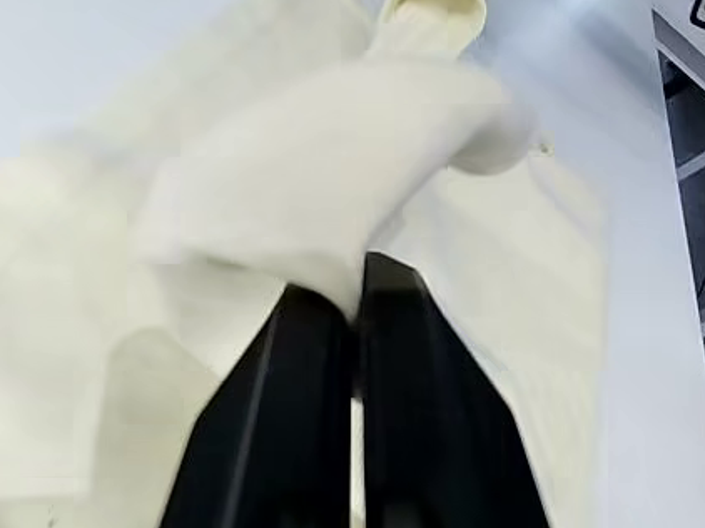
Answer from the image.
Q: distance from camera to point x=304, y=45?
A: 27.4 cm
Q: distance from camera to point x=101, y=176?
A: 18.6 cm
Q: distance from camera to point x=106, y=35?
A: 22.1 cm
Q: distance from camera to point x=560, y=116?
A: 37.1 cm
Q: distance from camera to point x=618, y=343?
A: 27.3 cm
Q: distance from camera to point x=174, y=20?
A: 24.3 cm
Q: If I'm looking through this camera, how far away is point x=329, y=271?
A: 7.4 cm
